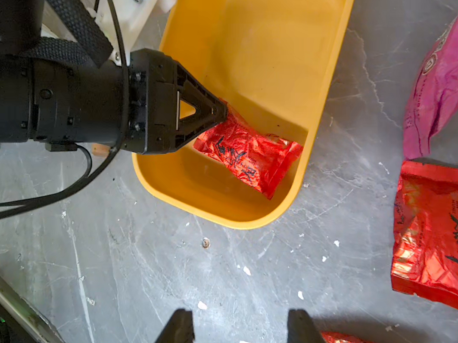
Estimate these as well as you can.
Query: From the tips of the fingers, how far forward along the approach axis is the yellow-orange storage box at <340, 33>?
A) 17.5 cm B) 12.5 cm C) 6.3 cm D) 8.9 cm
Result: A
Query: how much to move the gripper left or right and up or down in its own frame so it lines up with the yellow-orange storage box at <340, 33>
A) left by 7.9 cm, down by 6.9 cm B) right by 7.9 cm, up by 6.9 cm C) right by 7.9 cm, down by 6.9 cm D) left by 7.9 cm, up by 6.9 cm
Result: B
